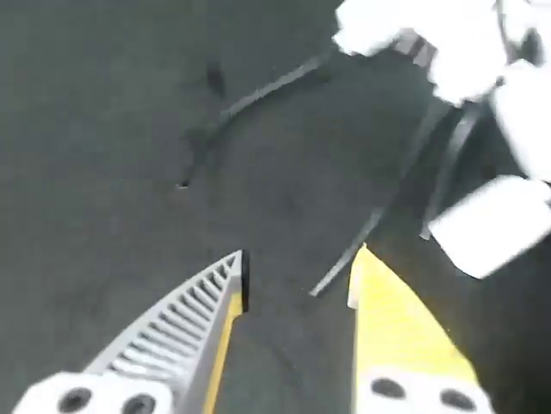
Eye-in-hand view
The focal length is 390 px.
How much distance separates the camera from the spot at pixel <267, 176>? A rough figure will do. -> ~243 millimeters
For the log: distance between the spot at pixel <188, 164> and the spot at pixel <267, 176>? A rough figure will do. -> ~55 millimeters
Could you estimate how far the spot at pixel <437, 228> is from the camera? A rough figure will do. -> ~213 millimeters
